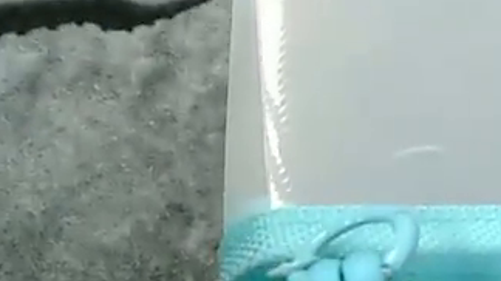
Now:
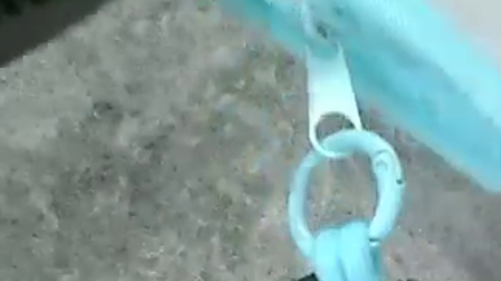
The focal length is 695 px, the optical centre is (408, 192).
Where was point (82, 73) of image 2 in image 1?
[152, 179]
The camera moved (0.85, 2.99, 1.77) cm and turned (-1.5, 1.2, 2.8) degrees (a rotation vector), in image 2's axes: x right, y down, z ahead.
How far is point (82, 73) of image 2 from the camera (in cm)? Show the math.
Same point in image 1: (152, 179)
Lens distortion: small
Without the rotation = (152, 179) rotated by (1.5, -1.2, -2.8) degrees = (134, 174)
Disparity in y = 174 - 73 = 101 px
Pixels from centre = 174 - 192 = -18 px
Depth = (focal length * move down - pixels from centre * move ahead) / disparity = (695 * 2.99 - (-18) * 1.77) / 101 = (2078.05 - (-31.86)) / 101 = 2109.91 / 101 = 20.9 cm
